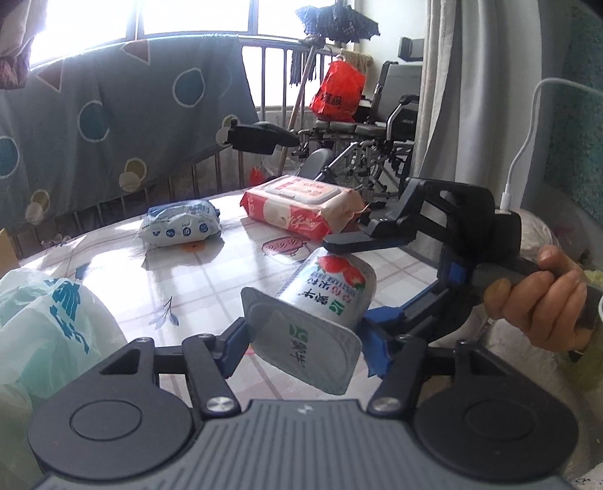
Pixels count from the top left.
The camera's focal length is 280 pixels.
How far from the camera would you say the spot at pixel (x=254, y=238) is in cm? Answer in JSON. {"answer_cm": 41.2}
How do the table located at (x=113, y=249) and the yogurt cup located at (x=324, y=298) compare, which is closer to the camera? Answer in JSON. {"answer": "yogurt cup"}
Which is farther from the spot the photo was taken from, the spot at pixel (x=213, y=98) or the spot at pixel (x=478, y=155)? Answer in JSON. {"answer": "spot at pixel (x=213, y=98)"}
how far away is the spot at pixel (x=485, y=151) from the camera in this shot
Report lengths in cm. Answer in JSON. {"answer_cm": 74.1}
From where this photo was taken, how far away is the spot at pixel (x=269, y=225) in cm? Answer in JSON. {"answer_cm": 44.7}
